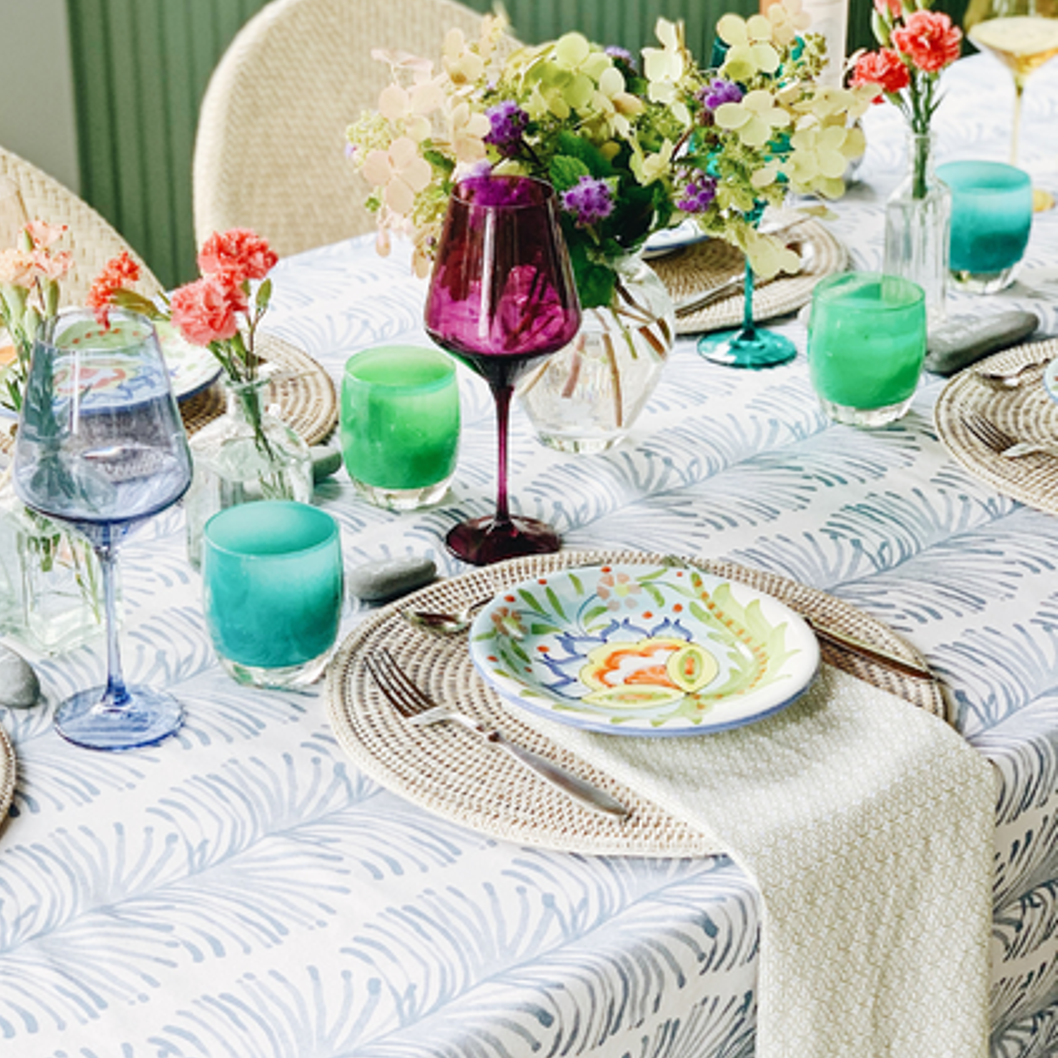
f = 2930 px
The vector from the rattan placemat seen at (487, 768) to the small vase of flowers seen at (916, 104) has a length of 0.72 meters.
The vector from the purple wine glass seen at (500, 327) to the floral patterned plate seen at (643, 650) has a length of 0.22 meters.
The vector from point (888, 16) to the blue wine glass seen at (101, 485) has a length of 0.80 meters.
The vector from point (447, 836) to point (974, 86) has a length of 1.49 meters.
